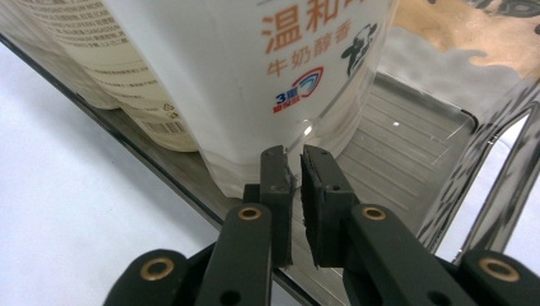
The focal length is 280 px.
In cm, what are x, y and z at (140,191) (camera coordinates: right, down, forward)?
(-8.3, 2.5, 17.8)

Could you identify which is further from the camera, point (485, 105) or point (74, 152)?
point (74, 152)

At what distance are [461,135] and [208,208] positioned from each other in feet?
0.533

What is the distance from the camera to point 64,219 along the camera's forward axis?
0.175 metres

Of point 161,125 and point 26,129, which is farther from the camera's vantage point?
point 26,129

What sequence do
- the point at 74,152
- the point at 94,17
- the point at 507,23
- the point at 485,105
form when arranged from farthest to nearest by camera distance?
the point at 74,152 > the point at 485,105 > the point at 507,23 > the point at 94,17

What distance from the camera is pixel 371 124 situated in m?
0.181

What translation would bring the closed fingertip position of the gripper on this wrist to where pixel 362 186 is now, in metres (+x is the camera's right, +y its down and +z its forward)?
(0.046, 0.014, 0.051)

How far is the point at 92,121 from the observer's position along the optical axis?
207mm

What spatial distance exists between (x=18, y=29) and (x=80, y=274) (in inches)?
5.31

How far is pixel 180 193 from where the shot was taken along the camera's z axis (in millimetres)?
174

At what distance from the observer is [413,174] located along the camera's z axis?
0.537 feet

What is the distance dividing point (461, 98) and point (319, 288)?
0.471ft

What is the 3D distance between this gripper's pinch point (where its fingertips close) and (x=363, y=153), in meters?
0.078

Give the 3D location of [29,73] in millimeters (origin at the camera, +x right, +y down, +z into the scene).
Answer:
(-207, -68, 237)

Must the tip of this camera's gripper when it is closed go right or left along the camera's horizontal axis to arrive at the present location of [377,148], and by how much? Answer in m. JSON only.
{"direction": "right", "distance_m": 0.059}

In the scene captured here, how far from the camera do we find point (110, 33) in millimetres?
89

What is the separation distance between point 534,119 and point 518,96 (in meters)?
0.045

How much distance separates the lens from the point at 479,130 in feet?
0.538

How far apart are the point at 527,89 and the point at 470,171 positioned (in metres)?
0.047

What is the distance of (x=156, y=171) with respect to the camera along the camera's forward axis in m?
0.182

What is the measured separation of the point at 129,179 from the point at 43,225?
59mm

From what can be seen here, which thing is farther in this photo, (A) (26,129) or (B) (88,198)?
(A) (26,129)

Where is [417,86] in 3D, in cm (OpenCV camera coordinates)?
(10.0, -4.5, 18.6)

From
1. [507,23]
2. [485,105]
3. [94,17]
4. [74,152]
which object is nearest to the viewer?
[94,17]

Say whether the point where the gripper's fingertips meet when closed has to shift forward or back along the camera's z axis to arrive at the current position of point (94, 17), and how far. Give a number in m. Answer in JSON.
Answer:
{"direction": "back", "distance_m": 0.029}

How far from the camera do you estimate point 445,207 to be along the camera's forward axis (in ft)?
0.482
